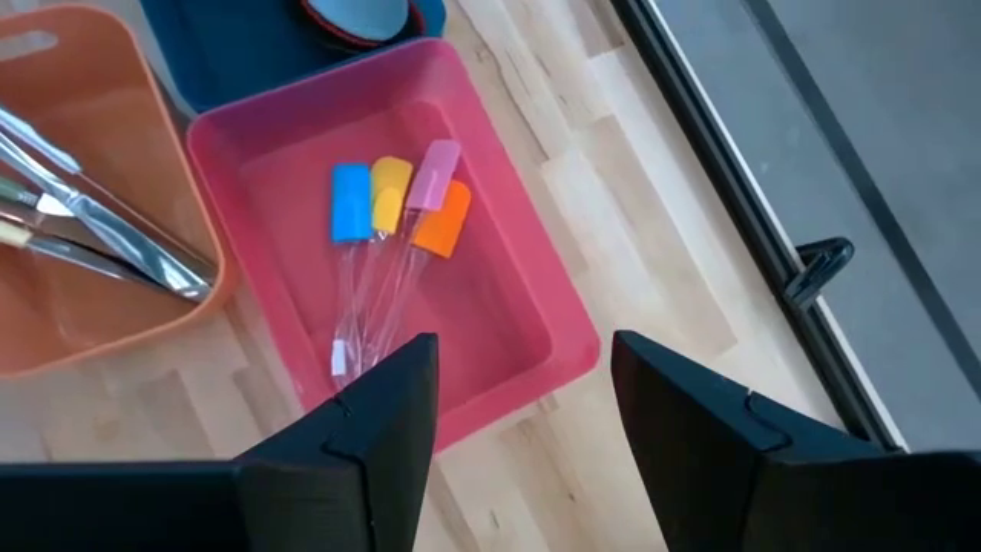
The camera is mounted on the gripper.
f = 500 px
Tell me: right or left, which direction moves the gripper toward the pink tray at (365, 112)?
Left.
In reach or out of reach: with a 20cm straight-line reach from the fingertips, is the blue tray at (239, 48) within reach? Return a boolean.
False
In the photo, which way is away from the pink tray at (365, 112) for the gripper, vertically speaking?
Down.
